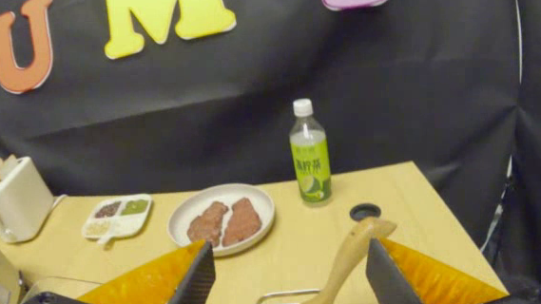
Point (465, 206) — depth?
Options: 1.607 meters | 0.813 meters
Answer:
0.813 meters
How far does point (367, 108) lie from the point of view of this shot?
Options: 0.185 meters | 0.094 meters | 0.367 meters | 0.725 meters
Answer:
0.725 meters
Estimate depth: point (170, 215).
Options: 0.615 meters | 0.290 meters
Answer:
0.615 meters
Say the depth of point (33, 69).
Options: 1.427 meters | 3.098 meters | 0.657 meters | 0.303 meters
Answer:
0.657 meters
